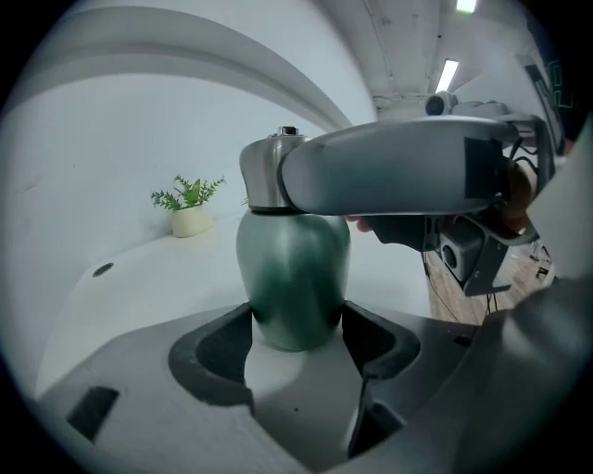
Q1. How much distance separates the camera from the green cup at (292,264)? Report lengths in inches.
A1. 2.4 inches

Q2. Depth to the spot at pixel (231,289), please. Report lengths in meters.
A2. 0.158 meters

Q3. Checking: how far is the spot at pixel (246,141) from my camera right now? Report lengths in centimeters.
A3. 52.8 centimeters

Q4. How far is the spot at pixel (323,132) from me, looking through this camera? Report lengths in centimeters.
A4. 102.9 centimeters

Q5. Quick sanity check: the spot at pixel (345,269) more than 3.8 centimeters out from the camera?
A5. yes

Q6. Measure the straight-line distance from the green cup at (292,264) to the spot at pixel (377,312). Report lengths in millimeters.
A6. 108 millimeters

